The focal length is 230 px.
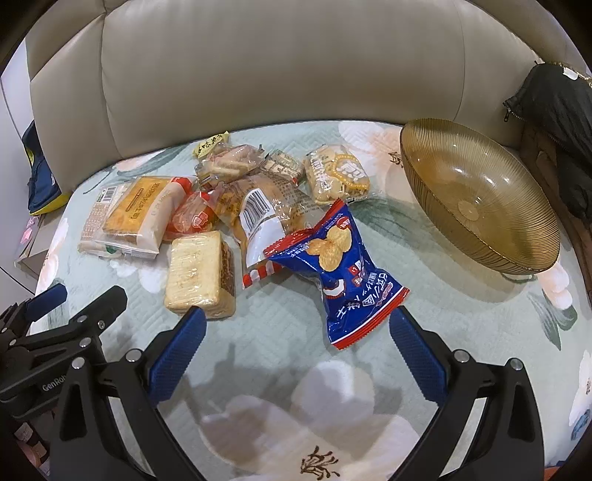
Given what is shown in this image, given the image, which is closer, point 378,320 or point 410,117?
point 378,320

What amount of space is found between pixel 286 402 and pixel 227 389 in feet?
0.17

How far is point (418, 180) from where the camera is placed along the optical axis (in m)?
0.19

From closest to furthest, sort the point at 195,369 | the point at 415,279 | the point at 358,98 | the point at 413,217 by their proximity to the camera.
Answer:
the point at 195,369 → the point at 415,279 → the point at 413,217 → the point at 358,98

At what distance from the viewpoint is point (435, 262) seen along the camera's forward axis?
21.5 centimetres

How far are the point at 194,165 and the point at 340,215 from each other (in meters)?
0.25

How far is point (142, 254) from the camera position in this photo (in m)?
0.20

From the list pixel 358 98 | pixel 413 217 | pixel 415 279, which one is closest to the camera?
pixel 415 279

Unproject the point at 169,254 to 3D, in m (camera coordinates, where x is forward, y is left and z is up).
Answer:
(0.234, 0.146, -0.010)

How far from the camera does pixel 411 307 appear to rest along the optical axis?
7.62 inches

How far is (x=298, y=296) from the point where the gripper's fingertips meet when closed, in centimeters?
7.7

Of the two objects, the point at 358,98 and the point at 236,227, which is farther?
the point at 358,98

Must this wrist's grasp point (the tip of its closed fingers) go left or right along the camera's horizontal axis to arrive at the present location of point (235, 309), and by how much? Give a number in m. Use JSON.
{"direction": "left", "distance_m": 0.057}

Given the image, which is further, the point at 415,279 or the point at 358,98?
the point at 358,98

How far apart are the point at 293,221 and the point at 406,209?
0.15m

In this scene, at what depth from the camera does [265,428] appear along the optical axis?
143mm

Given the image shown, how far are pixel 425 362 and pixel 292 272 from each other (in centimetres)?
15.8

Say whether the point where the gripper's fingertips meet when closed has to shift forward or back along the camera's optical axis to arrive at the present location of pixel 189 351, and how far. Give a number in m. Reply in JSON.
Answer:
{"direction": "back", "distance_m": 0.040}

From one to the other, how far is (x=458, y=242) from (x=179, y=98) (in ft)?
1.36

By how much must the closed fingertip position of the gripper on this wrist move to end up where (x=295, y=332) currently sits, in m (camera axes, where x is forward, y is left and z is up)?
(0.059, 0.002, -0.038)

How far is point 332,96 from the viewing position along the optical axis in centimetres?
30.4

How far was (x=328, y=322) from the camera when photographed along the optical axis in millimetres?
168

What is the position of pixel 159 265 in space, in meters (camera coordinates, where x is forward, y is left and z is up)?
(0.227, 0.156, -0.023)

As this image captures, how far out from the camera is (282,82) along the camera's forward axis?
277mm

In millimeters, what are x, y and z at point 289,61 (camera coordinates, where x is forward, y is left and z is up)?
(250, 10, 263)

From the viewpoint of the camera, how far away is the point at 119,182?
310 millimetres

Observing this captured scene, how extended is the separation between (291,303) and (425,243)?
0.16m
